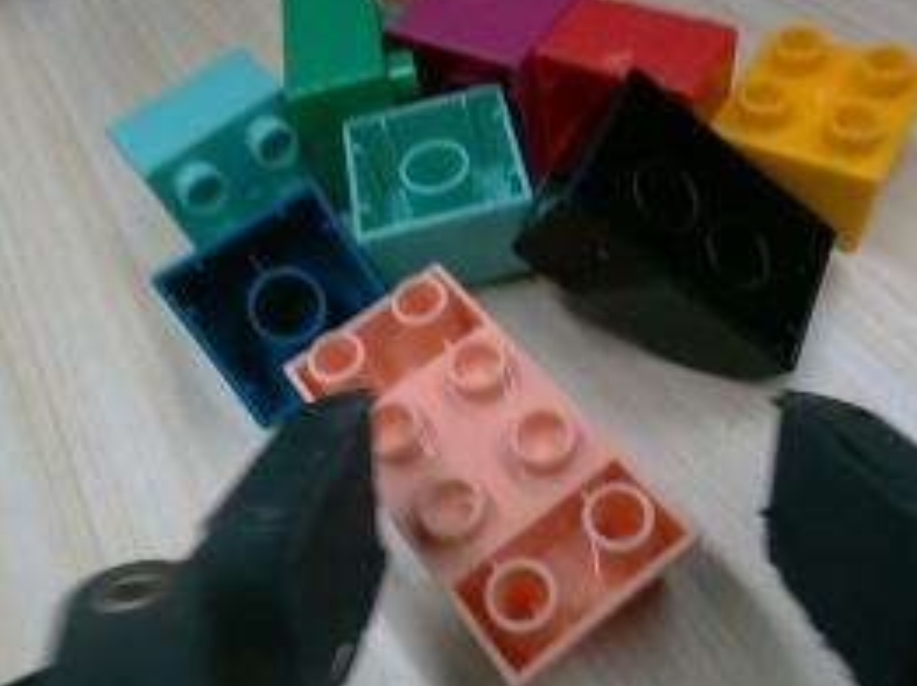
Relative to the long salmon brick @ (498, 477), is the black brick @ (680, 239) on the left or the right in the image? right
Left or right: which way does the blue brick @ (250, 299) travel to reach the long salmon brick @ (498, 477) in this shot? right
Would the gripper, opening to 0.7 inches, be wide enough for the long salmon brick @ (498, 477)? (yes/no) No
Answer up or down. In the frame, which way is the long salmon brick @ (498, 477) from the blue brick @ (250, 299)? down
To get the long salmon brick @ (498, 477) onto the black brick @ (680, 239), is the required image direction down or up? up
